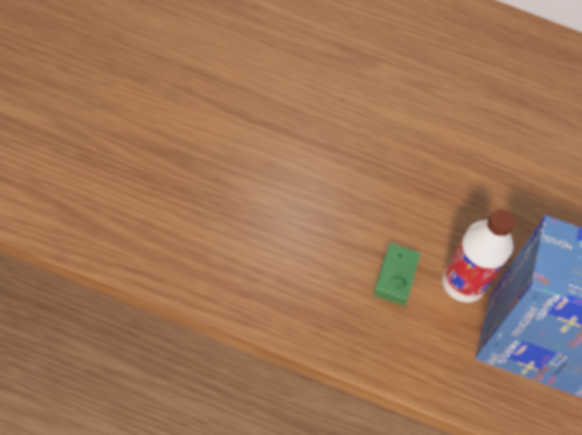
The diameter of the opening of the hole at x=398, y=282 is 2.0 centimetres.
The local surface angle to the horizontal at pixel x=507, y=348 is 90°.
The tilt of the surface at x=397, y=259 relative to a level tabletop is 1°.
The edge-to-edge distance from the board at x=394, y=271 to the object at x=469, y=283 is 3.8 centimetres.
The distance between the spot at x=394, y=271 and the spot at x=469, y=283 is 9.7 centimetres.
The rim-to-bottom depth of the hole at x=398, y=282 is 0.8 centimetres.
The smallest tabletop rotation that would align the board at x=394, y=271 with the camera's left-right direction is 72°.
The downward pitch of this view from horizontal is 54°.
